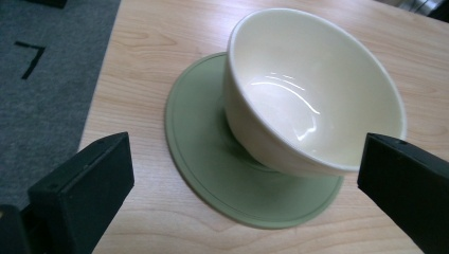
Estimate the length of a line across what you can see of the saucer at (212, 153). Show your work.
Actual span ≈ 14.0 cm
Edge pixels: (173, 85), (303, 222)
Span in the image = √((303 − 173)² + (222 − 85)²) = 189 px
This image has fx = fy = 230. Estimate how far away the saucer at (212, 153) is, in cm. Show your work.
Distance from the camera = focal length × actual span / span in the image = 230 × 14.0 / 189 = 17.0 cm
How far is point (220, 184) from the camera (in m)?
0.157
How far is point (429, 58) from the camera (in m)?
0.345
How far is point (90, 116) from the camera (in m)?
0.157
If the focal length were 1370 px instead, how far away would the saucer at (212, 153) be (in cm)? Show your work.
Distance from the camera = focal length × actual span / span in the image = 1370 × 14.0 / 189 = 101.5 cm
